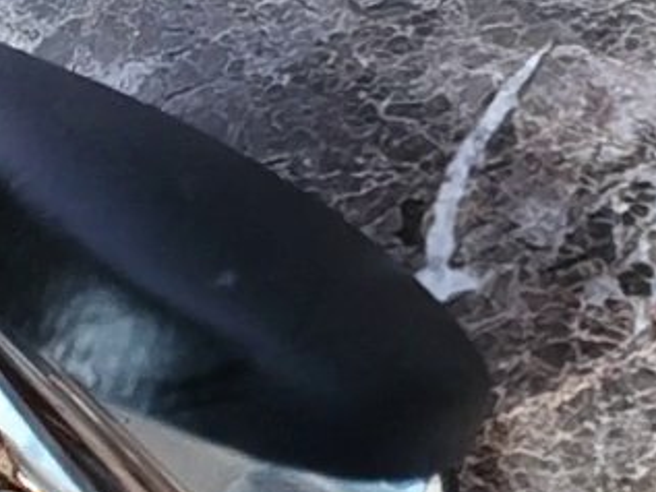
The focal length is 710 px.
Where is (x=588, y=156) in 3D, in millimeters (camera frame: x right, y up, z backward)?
(44, 16, -114)

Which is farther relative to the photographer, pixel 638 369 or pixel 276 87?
pixel 276 87

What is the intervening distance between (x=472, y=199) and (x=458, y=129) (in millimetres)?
14

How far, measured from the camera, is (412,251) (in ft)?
0.399

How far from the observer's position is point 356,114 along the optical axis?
0.134 metres

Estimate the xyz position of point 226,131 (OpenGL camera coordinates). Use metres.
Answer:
(-0.021, 0.024, -0.145)

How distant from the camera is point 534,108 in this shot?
0.393 feet

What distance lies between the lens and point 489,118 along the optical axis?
12.3 centimetres

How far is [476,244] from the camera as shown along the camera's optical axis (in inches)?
4.62

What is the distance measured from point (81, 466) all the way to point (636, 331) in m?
0.083

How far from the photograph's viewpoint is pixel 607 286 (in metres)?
0.106

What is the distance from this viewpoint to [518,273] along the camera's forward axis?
11.3 cm

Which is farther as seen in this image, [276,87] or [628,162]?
[276,87]

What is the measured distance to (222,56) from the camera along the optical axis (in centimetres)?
15.2

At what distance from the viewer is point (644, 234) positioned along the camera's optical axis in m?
0.106

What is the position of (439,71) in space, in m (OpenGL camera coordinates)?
(0.020, 0.033, -0.129)

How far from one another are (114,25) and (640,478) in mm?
156

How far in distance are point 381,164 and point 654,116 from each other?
0.049 meters

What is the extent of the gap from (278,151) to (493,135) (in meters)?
0.042
